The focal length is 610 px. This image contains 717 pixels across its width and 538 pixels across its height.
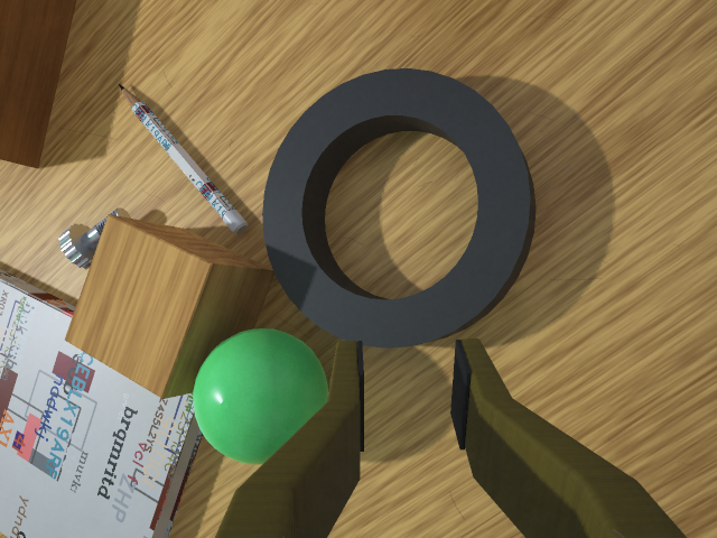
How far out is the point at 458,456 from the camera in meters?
0.255

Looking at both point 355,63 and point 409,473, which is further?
point 355,63

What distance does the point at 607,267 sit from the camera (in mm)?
238

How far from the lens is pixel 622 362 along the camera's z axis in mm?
235

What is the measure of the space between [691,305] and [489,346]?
7.7 centimetres

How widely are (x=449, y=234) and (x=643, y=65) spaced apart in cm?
10.0

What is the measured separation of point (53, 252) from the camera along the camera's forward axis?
0.345 metres

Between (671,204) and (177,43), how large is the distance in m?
0.252

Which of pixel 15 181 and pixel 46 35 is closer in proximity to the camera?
pixel 46 35

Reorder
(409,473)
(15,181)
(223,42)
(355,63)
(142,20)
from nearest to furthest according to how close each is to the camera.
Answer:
1. (409,473)
2. (355,63)
3. (223,42)
4. (142,20)
5. (15,181)

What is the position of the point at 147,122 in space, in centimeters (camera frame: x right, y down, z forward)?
(-11.0, -7.6, 31.6)

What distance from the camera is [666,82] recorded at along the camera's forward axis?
0.235m

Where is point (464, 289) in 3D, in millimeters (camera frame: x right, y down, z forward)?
(41, 8, 234)

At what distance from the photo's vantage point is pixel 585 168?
243 mm

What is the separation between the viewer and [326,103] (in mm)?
260

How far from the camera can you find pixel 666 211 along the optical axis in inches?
9.13

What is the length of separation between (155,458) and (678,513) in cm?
22.8
